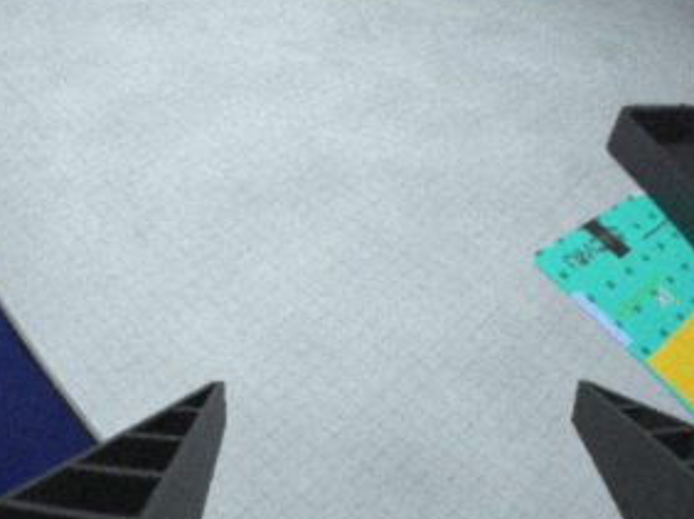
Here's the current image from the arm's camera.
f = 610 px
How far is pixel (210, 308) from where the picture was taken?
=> Approximately 26 cm.
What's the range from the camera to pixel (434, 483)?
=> I'd estimate 22 cm.
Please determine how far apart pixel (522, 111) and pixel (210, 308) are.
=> 27 cm
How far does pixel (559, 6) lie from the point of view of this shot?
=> Somewhere near 58 cm.
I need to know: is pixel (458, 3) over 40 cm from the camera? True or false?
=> true
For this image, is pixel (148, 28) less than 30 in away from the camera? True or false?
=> true
